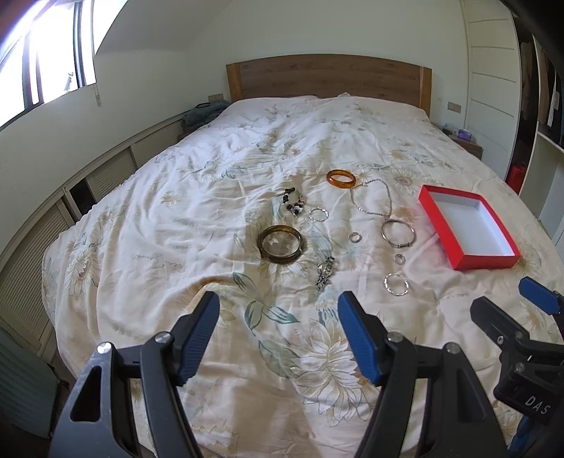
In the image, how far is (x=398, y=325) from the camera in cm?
21.2

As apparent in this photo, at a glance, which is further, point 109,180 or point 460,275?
point 109,180

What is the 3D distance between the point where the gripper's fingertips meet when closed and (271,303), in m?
0.159

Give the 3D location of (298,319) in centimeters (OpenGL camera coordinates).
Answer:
(2.4, -10.1, -25.5)

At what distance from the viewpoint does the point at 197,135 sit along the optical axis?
1129 millimetres

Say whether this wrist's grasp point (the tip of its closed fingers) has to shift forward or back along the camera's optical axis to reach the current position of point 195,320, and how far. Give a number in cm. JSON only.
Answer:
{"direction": "back", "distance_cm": 4.5}

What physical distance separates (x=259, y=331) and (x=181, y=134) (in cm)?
208.6

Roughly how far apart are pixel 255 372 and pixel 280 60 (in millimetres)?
2085

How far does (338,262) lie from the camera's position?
0.328 meters

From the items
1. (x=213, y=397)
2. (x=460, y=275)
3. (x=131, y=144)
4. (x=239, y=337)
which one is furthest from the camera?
(x=131, y=144)

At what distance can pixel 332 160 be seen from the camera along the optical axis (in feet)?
1.959

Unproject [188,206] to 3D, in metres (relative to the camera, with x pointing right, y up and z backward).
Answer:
(-0.205, 0.070, -0.456)

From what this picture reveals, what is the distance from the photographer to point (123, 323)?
9.62 inches

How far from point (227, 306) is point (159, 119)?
186.9cm

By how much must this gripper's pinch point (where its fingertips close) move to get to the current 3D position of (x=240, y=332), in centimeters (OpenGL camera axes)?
(-4.4, -7.4, -9.6)

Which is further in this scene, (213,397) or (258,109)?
(258,109)

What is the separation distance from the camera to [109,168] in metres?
1.094

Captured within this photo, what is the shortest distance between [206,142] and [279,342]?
3.184 feet

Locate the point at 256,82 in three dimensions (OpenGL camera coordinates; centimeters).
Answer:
(-21.0, 140.7, -158.9)

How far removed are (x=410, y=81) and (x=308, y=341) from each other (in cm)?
211.8

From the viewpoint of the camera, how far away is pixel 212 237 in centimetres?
36.7

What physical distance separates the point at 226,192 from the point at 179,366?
446mm

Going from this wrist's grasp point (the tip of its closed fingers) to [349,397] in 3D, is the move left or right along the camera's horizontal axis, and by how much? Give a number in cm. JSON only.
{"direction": "right", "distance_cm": 7.0}

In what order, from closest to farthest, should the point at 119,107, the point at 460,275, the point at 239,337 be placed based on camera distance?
1. the point at 239,337
2. the point at 460,275
3. the point at 119,107

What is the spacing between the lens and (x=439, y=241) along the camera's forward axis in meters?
0.329

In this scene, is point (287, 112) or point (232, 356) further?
point (287, 112)

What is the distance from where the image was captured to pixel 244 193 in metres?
0.480
